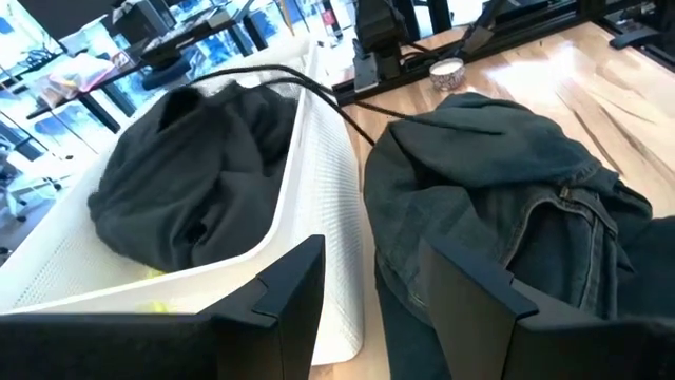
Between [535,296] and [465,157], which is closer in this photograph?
[535,296]

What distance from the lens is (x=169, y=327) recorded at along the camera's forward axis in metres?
0.033

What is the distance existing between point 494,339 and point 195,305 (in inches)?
9.47

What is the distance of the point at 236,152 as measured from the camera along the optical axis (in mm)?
355

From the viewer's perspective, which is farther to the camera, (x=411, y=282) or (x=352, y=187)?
(x=352, y=187)

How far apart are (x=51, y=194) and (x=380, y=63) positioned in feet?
12.170

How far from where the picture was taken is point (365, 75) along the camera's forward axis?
0.757 metres

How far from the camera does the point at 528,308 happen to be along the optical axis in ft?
0.197

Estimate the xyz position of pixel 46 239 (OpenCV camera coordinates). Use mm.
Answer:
(-301, 47, 345)

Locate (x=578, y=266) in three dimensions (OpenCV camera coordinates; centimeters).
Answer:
(18.3, 5.6, 26.0)

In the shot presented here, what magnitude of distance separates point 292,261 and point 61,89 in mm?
2638

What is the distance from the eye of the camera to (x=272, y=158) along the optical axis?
1.215 feet

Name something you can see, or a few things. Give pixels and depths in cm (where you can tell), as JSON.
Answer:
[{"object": "bin", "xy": [315, 190], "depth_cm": 31.0}, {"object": "black cable", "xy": [315, 90]}, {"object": "charcoal garment", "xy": [190, 181], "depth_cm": 36.1}]

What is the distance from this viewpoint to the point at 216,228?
12.94 inches

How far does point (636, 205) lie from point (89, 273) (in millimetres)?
558

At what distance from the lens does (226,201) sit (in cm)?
34.0

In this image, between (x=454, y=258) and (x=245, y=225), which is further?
(x=245, y=225)

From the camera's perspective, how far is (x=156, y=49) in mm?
2012
